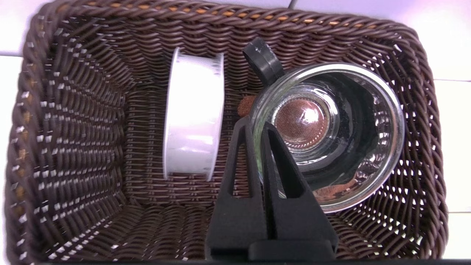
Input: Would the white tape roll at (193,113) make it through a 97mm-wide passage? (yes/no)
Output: yes
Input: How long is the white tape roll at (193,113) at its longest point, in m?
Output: Looks like 0.088m.
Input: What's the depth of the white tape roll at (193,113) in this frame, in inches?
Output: That's 6.4in.
